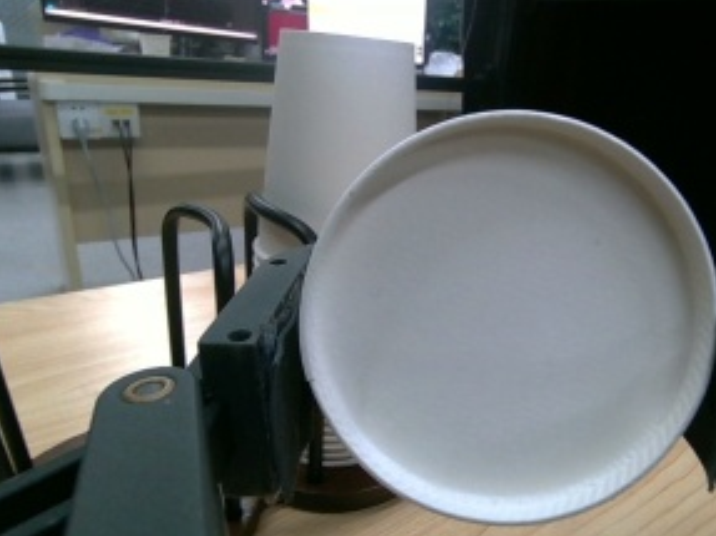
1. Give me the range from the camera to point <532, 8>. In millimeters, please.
1263
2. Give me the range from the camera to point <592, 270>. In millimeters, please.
83
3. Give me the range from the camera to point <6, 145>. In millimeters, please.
3187
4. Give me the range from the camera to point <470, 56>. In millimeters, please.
1442
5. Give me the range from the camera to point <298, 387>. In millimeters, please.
90
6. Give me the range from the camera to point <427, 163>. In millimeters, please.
87
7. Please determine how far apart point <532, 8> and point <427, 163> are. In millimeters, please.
1384
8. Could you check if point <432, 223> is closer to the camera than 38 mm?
no
